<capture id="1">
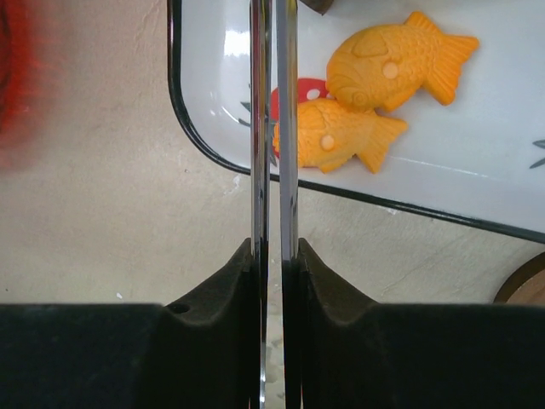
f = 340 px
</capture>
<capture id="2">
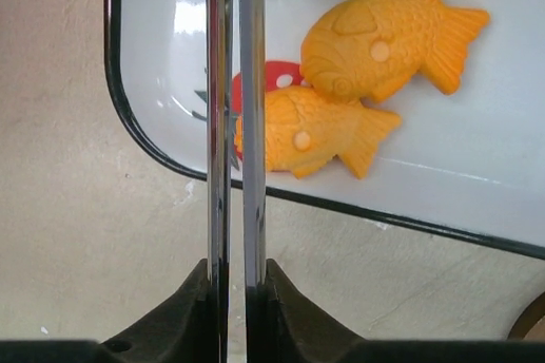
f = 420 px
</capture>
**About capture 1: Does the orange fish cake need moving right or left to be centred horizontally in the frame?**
Left.

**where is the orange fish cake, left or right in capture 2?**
Right.

